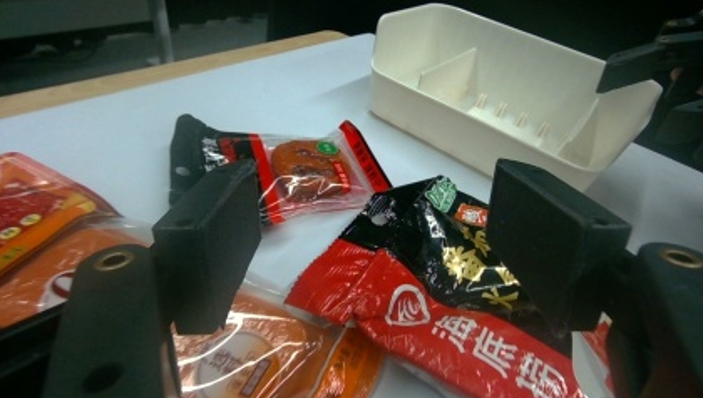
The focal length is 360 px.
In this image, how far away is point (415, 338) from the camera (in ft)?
0.552

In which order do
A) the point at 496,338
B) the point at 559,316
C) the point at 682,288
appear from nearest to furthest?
the point at 682,288 → the point at 559,316 → the point at 496,338

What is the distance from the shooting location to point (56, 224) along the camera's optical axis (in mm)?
198

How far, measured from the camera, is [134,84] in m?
0.375

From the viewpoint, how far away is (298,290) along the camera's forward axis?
184 millimetres

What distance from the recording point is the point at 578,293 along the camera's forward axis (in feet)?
0.247

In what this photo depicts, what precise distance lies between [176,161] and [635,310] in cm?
25.6

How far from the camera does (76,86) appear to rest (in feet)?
1.195

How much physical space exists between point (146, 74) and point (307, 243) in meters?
0.307

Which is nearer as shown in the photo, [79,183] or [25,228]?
[25,228]

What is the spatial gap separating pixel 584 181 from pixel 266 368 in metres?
0.266

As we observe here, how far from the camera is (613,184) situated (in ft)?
1.177

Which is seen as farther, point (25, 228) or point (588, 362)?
point (25, 228)

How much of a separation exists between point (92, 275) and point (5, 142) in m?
0.285

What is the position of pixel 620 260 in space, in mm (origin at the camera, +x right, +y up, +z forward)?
(54, -12, 72)

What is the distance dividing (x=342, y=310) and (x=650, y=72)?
264mm

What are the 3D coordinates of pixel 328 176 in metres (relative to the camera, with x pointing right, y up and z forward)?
(-0.016, 0.016, 0.261)

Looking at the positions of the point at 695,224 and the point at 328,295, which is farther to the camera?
the point at 695,224

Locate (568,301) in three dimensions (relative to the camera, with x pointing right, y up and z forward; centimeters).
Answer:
(4.6, -2.2, 7.7)

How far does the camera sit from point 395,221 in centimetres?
22.5

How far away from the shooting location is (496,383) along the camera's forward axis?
0.508 feet

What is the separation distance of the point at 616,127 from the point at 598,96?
1.68 inches

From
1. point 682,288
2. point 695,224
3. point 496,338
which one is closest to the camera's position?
point 682,288
